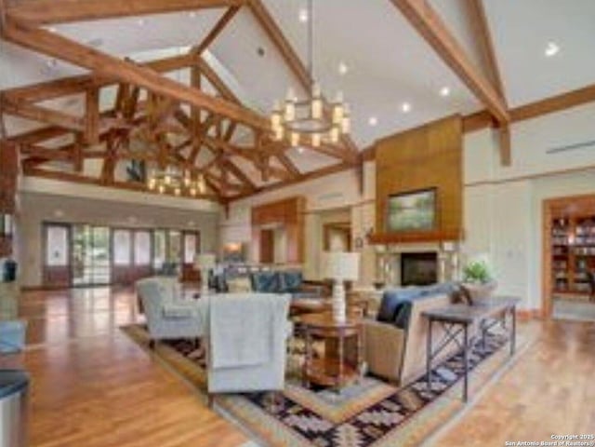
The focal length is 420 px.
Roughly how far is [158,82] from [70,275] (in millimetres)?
9205

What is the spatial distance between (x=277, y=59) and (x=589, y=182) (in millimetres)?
6323

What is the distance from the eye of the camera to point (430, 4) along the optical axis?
5.98 metres

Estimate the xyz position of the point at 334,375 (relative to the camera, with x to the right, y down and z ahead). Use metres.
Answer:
(0.33, 1.36, 3.72)

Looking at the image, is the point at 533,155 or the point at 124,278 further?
the point at 124,278

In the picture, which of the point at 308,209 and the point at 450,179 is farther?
the point at 308,209

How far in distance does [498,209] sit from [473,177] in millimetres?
777

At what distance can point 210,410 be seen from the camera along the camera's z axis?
3311mm

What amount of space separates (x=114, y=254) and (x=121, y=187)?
7.77ft

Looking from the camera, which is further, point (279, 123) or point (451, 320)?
point (279, 123)

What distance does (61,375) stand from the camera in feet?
13.8

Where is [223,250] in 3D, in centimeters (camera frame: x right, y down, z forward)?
(-306, 110, 1725)

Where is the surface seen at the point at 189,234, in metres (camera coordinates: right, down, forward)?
(-4.32, 0.43, 16.62)

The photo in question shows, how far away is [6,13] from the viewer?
15.6 ft

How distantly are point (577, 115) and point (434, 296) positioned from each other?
4.79 m

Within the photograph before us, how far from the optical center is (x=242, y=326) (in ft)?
10.7

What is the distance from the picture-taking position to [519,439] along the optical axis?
2.82 meters

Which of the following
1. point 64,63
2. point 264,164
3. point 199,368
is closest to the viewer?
point 199,368

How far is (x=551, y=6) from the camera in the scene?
5516mm

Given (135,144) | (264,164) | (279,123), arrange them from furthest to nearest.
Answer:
(135,144) > (264,164) > (279,123)

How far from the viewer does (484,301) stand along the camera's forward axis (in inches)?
175

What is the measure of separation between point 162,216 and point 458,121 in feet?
37.1

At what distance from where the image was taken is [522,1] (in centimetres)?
557
